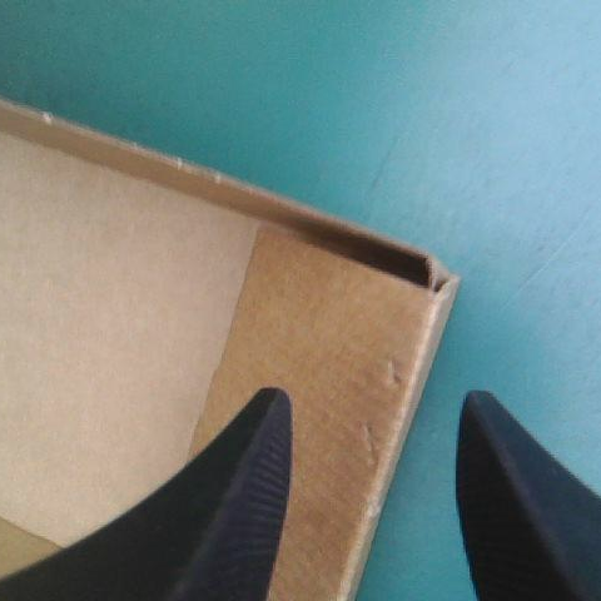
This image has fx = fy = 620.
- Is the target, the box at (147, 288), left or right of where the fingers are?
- left
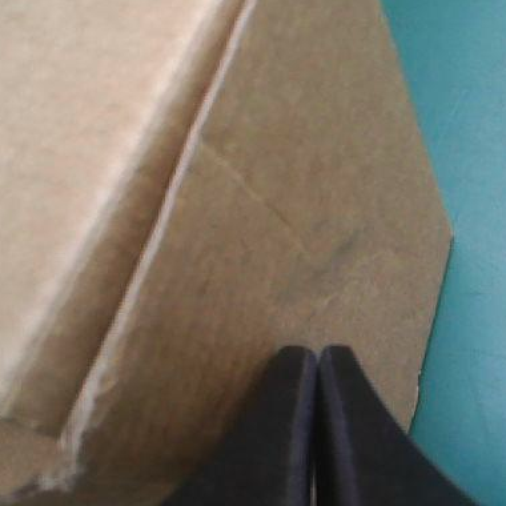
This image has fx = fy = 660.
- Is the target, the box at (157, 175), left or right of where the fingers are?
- left
